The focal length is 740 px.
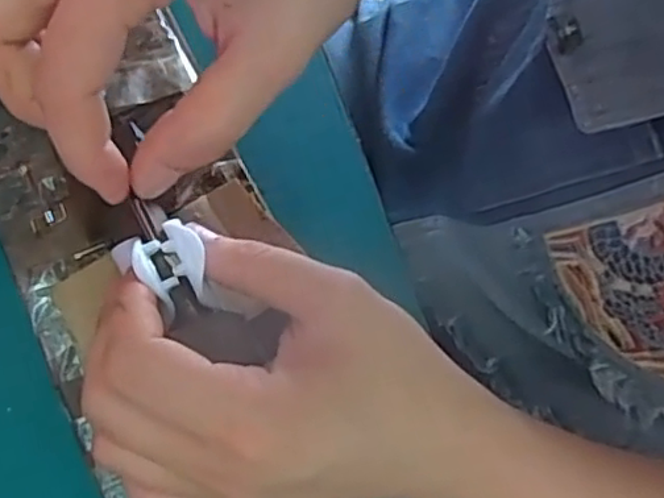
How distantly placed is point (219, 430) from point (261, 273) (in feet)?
0.17

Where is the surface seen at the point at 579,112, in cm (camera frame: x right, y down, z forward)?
(9.5, -5.5, 32.7)

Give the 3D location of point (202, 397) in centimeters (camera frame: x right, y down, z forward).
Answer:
(-3.6, 4.1, 20.3)

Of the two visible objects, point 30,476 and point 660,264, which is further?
point 660,264

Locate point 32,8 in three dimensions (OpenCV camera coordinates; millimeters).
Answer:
(-78, -63, 182)

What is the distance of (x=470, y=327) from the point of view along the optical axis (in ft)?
1.32

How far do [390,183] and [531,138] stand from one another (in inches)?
3.73

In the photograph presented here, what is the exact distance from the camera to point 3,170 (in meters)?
0.27

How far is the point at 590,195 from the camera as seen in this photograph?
34.2 cm

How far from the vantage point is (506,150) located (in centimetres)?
38.1

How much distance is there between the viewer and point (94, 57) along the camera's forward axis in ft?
0.57

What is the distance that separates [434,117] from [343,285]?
232 mm

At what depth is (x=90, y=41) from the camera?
0.565ft

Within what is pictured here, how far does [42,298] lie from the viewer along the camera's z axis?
0.26 metres

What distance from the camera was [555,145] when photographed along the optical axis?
34.9 cm

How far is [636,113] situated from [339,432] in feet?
0.57

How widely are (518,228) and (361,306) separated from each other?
16.6 centimetres

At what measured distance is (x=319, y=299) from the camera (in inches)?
9.17

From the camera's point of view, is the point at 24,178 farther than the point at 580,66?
No

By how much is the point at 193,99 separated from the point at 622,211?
20.5cm
